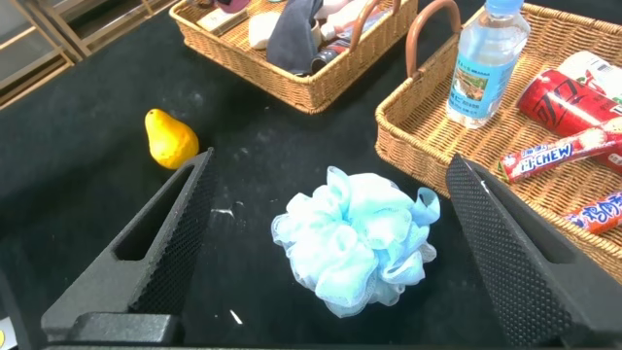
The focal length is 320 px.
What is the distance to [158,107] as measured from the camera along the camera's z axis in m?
0.570

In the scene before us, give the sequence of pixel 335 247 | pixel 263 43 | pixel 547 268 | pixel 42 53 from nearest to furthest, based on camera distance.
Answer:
1. pixel 547 268
2. pixel 335 247
3. pixel 263 43
4. pixel 42 53

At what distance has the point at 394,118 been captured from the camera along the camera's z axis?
1.375ft

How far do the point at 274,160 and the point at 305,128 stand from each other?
0.234ft

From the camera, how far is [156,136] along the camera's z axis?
0.441 meters

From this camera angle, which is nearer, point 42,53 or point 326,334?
point 326,334

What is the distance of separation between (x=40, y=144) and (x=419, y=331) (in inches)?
27.21

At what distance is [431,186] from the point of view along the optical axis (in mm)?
389

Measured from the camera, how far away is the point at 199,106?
1.820 feet

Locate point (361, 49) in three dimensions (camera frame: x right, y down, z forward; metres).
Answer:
(0.081, -0.200, 0.489)

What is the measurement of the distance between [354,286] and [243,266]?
163 mm

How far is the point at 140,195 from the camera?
0.464 meters

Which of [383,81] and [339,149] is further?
[383,81]

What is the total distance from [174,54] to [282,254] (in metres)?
0.513

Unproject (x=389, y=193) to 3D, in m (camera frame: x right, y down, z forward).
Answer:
(0.076, 0.015, 0.296)

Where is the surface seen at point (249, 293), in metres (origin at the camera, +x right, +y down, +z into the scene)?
(-0.067, 0.131, 0.358)

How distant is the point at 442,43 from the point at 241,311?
51.9 centimetres

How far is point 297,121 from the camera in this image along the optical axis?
49.5 cm

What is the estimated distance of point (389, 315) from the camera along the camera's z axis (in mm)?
320

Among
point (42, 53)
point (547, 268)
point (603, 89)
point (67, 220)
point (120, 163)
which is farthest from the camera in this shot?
point (42, 53)

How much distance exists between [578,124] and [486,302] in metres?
0.230

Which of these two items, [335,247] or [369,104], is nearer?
[335,247]

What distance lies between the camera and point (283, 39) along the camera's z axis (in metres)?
0.528
